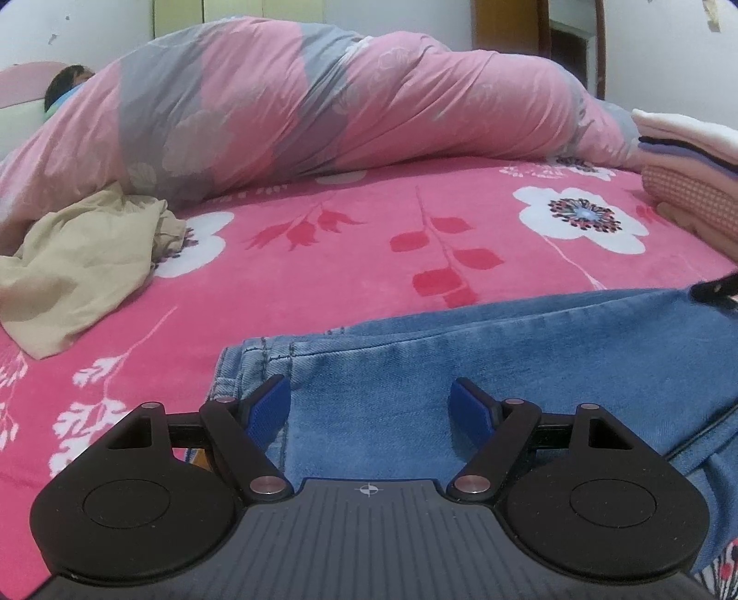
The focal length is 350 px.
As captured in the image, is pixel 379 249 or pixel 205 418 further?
pixel 379 249

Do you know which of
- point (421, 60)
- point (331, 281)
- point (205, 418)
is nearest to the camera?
point (205, 418)

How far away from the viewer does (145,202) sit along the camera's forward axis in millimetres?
410

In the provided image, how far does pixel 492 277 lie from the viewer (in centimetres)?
30.2

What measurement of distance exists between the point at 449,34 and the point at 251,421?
8.718 feet

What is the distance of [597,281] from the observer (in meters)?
0.28

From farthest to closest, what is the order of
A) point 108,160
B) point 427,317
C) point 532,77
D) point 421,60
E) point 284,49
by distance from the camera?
1. point 532,77
2. point 421,60
3. point 284,49
4. point 108,160
5. point 427,317

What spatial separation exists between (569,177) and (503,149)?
0.15m

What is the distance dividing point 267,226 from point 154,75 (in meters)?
0.28

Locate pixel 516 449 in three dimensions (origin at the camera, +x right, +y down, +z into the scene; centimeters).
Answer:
(3.4, 3.4, 7.1)

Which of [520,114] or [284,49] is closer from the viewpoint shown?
[284,49]

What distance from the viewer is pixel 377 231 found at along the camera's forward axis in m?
0.39

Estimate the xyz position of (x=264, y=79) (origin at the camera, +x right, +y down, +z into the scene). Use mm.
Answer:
(-150, -318, 397)

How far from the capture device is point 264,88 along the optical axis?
1.318 ft

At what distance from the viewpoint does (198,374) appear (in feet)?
0.66

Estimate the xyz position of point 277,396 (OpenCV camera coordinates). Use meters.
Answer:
(-0.033, 0.033, 0.117)

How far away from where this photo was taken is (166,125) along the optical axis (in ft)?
1.20

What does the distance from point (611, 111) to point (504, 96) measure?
1.845 feet

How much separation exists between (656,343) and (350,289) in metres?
0.24

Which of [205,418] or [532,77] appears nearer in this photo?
[205,418]

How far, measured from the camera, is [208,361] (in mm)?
212

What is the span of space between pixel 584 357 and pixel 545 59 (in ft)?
2.74

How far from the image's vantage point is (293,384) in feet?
0.46
